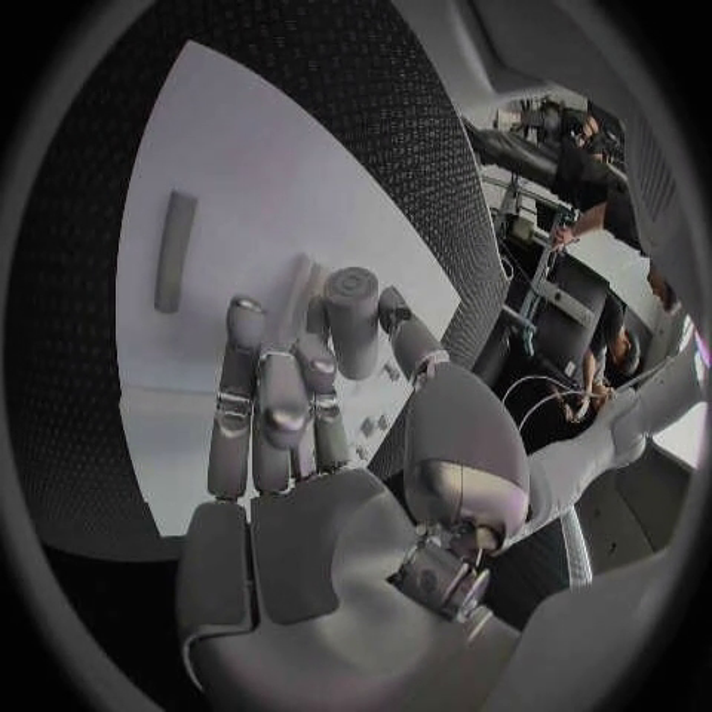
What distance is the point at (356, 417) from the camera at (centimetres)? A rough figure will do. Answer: 26 centimetres
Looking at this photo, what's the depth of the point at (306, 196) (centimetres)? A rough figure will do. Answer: 11 centimetres
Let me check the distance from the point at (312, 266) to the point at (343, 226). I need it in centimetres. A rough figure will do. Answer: 3 centimetres
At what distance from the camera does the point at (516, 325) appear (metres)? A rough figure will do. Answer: 0.90 metres
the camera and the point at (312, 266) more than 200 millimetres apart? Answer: no
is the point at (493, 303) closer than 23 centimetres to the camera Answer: no
